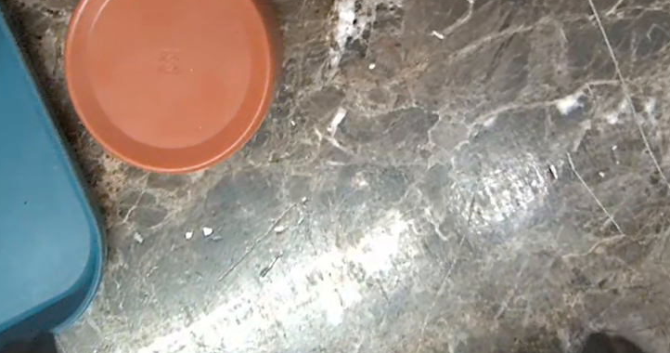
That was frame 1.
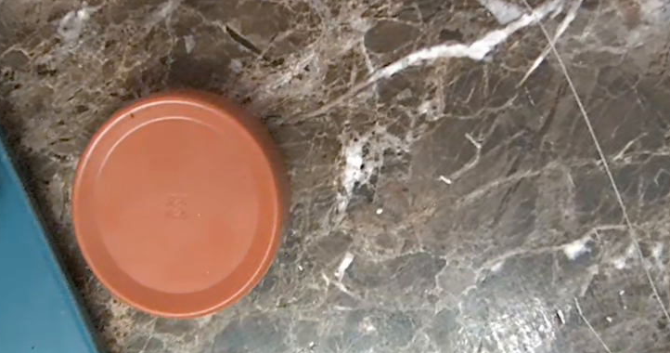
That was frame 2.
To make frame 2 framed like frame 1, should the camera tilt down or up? down
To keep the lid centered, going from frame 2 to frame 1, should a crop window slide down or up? up
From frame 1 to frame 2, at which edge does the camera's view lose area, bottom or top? bottom
